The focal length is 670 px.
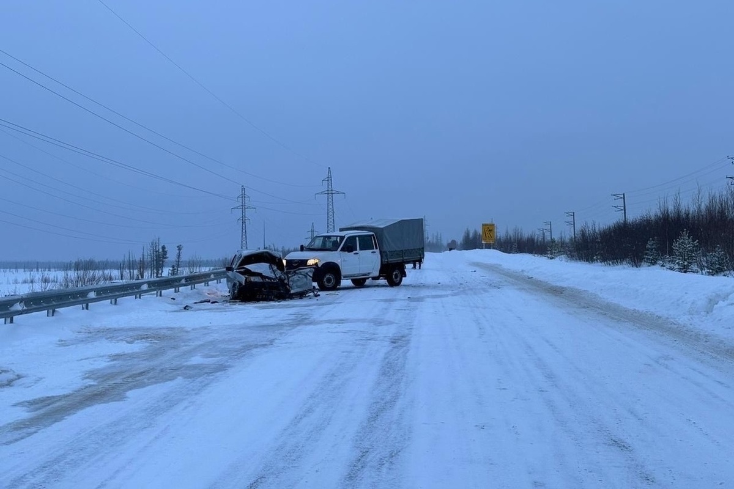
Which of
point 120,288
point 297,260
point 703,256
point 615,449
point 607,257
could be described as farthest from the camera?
point 607,257

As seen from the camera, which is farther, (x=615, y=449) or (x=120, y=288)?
(x=120, y=288)

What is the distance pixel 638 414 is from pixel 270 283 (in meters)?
16.2

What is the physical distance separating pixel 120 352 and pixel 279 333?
11.0ft

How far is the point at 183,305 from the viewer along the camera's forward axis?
20.8 meters

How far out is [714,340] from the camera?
38.9 ft

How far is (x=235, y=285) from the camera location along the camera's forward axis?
2180 cm

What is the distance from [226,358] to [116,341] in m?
3.37

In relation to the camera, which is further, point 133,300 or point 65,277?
point 65,277

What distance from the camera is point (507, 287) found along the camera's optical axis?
87.0 ft

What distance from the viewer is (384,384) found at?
8.61 m

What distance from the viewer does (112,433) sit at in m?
6.52

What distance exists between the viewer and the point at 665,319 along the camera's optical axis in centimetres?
1502

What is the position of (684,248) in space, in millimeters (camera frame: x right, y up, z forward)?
(15440, -194, 32406)

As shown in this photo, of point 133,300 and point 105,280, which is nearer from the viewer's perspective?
point 133,300

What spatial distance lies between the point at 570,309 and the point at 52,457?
14.4m

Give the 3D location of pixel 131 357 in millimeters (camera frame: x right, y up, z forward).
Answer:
(-3927, -1879, 11086)

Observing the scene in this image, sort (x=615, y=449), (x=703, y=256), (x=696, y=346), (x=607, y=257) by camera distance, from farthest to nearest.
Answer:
(x=607, y=257)
(x=703, y=256)
(x=696, y=346)
(x=615, y=449)

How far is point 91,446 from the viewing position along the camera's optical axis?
20.0 feet

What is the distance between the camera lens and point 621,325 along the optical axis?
1424 cm

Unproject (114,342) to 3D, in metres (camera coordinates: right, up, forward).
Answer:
(-4.84, -1.89, 12.78)

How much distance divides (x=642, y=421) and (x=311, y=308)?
1338cm

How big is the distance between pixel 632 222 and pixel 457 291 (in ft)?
80.1
